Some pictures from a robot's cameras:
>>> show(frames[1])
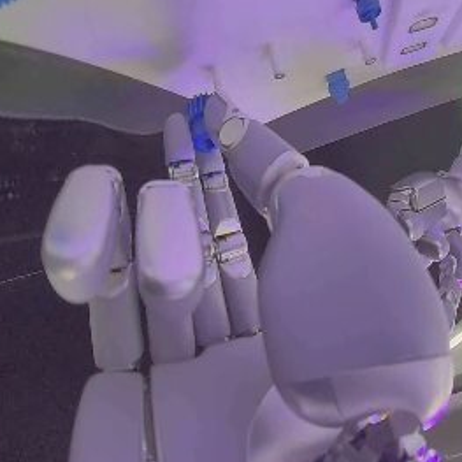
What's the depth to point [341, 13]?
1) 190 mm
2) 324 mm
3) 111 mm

3

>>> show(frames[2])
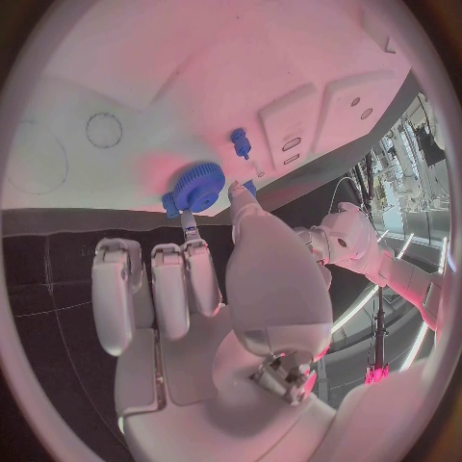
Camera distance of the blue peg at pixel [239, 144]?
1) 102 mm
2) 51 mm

1

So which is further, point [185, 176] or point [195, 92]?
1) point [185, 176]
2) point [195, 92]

1

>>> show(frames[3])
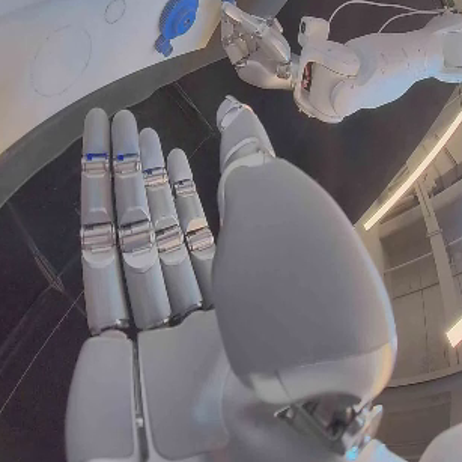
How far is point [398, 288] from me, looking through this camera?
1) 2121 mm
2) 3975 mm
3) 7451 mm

1

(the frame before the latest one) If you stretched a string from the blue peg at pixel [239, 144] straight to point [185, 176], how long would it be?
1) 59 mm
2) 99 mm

1

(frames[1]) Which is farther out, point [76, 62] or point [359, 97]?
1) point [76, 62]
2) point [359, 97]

2

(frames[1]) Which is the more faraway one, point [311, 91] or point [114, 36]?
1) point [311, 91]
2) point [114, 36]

1

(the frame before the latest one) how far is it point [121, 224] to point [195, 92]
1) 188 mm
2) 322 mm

1

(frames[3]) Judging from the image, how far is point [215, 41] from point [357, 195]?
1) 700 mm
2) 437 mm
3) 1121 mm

3

